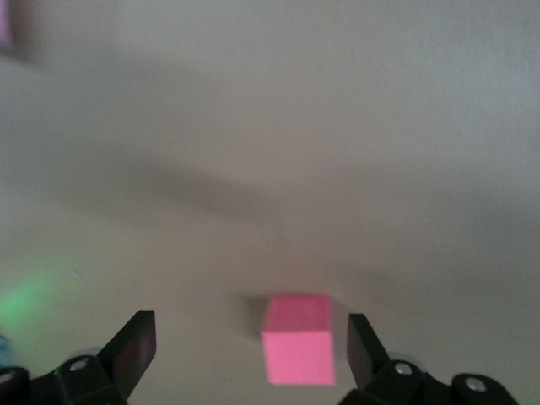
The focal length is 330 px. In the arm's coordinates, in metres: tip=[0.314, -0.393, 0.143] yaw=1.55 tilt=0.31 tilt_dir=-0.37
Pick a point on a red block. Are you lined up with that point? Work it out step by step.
Red block: at (296, 339)
Where the gripper would land: (278, 212)
Gap right in the image ≈ 0.019 m
Gap up in the image ≈ -0.095 m
Image right, in the arm's axes = (cos(yaw), sin(yaw)) = (cos(1.55), sin(1.55)) = (0.021, 1.000)
Image up, in the arm's axes = (-sin(yaw), cos(yaw)) = (-1.000, 0.021)
Move = gap right × image right + gap up × image up = 0.019 × (0.021, 1.000) + (-0.095) × (-1.000, 0.021) = (0.095, 0.017) m
New position = tip + move = (0.314, -0.393) + (0.095, 0.017) = (0.409, -0.376) m
Length of the move = √(0.095² + 0.017²) = 0.097 m
Lined up (within 0.02 m)? 0.097 ≥ 0.02, so no
